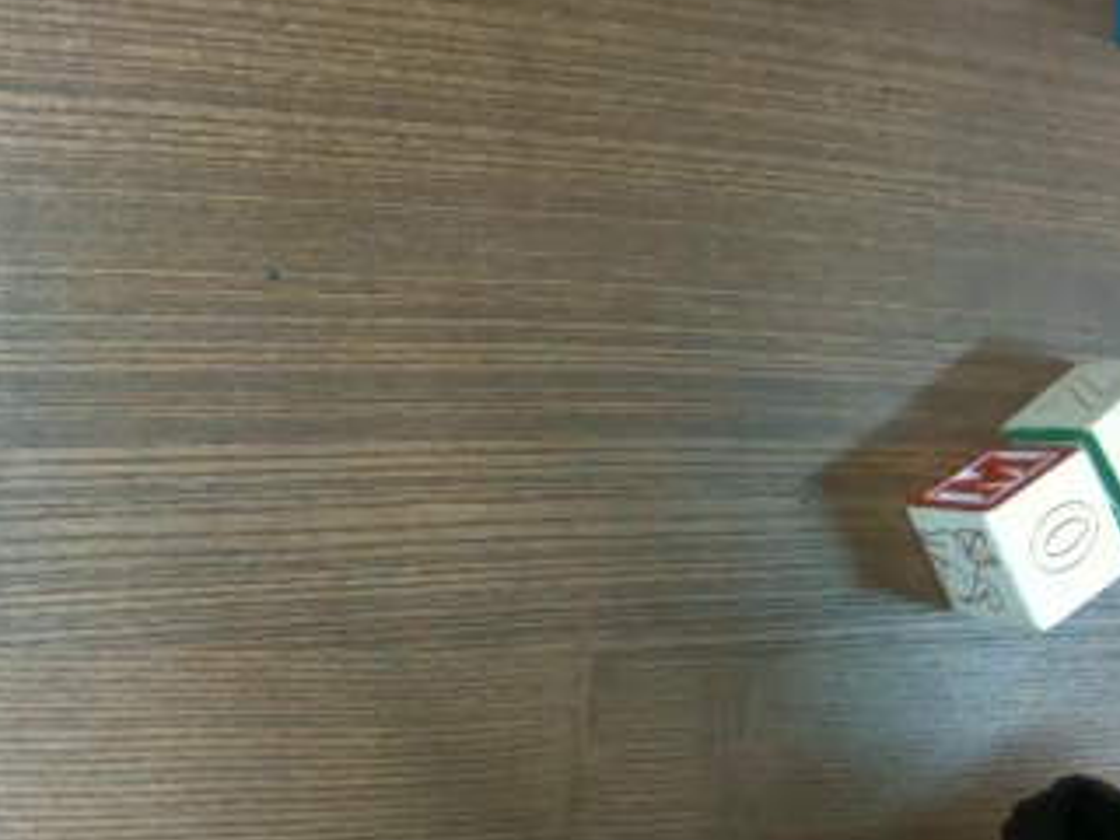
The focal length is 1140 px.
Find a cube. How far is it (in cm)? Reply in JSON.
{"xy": [1020, 533], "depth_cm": 24.3}
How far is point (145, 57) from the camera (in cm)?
22.2
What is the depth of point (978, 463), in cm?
26.6
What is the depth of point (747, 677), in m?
0.258
